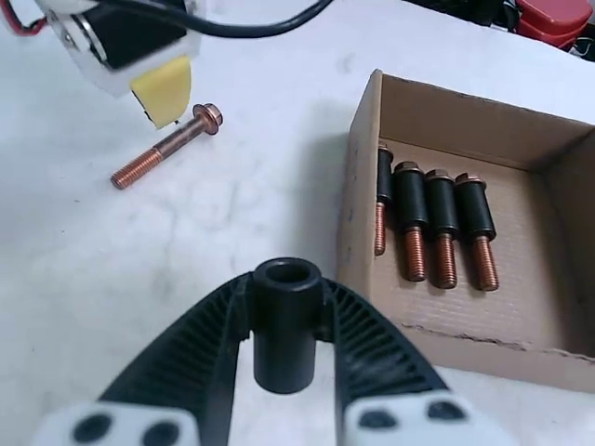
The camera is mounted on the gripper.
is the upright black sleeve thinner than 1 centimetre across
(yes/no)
No
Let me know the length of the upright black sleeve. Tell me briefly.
Somewhere around 4.2 centimetres.
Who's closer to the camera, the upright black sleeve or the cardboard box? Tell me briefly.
Looks like the upright black sleeve.
